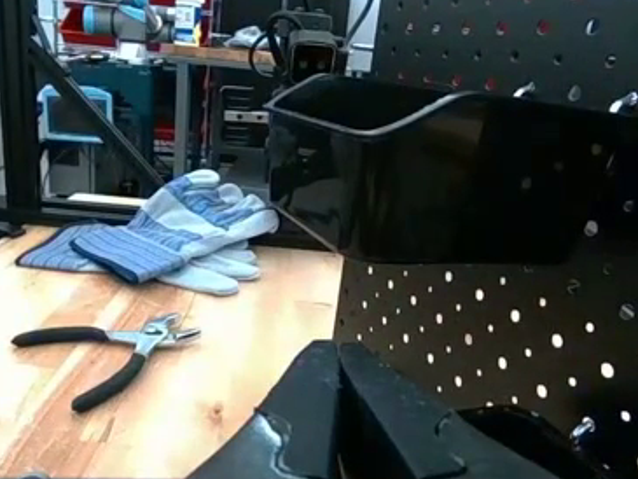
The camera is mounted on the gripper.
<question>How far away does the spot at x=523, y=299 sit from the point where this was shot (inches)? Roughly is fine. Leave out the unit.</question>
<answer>10</answer>
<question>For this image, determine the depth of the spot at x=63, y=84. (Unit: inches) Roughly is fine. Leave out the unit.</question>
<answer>27</answer>
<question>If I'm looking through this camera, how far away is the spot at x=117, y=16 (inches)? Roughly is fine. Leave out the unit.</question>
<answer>98</answer>
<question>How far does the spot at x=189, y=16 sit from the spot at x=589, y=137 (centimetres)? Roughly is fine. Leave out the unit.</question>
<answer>256</answer>
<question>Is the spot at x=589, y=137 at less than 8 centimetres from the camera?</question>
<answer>No.</answer>
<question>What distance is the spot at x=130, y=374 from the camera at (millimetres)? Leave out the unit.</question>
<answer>407</answer>
